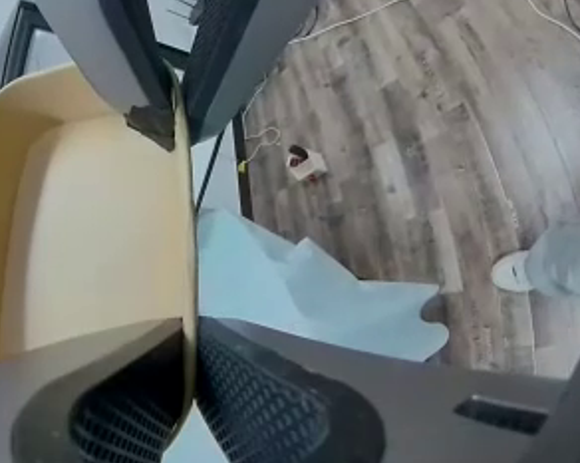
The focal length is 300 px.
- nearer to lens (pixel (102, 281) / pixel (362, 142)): pixel (102, 281)
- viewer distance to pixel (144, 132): 10.7 cm
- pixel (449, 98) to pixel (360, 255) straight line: 66.8 cm
